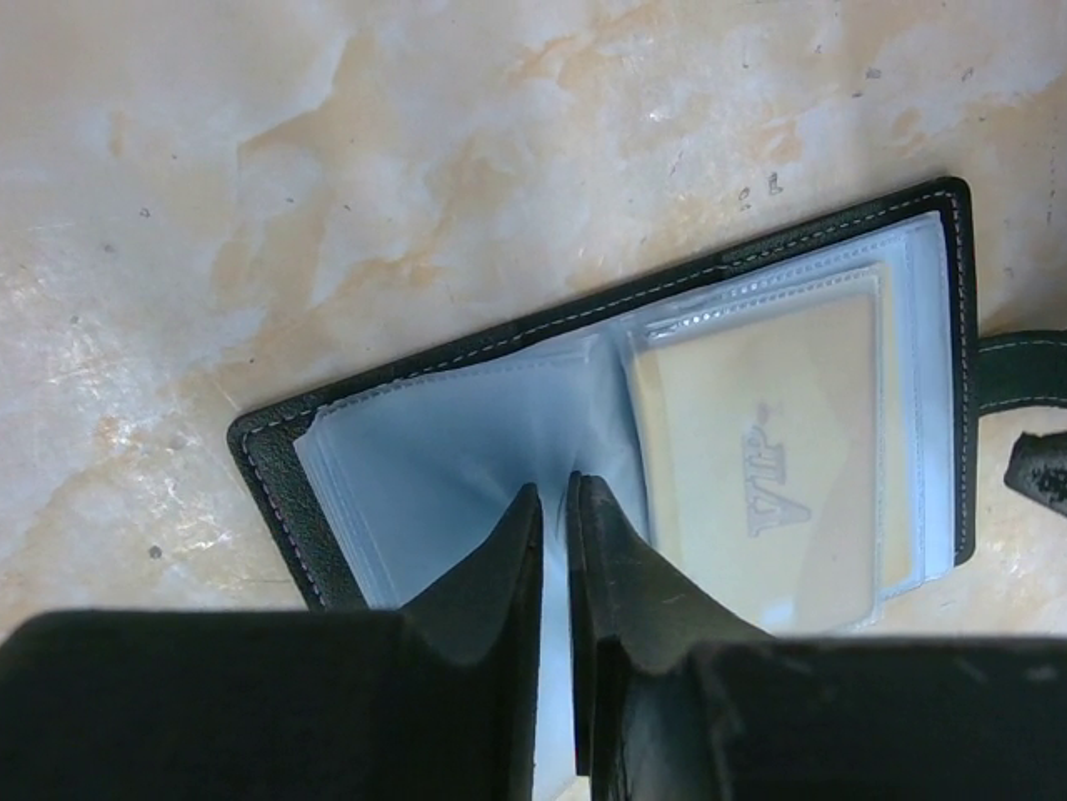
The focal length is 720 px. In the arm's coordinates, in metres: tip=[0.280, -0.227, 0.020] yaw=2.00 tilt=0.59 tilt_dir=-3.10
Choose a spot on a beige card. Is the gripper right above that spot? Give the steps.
Beige card: at (756, 392)
Where the gripper would land: (562, 491)
Offset right in the image: about 0.042 m
Offset up in the image: about 0.018 m
Image right, in the arm's axes = (cos(yaw), sin(yaw)) = (cos(2.00), sin(2.00)) = (-0.416, 0.909)
Image up, in the arm's axes = (-sin(yaw), cos(yaw)) = (-0.909, -0.416)
Move = offset right * image right + offset up * image up = 0.042 * (-0.416, 0.909) + 0.018 * (-0.909, -0.416) = (-0.034, 0.031) m
Goal = tip + move = (0.280, -0.227) + (-0.034, 0.031) = (0.246, -0.196) m
Distance to move = sqrt((-0.034)^2 + 0.031^2) = 0.046 m
Lined up (within 0.02 m)? 0.046 >= 0.02, so no
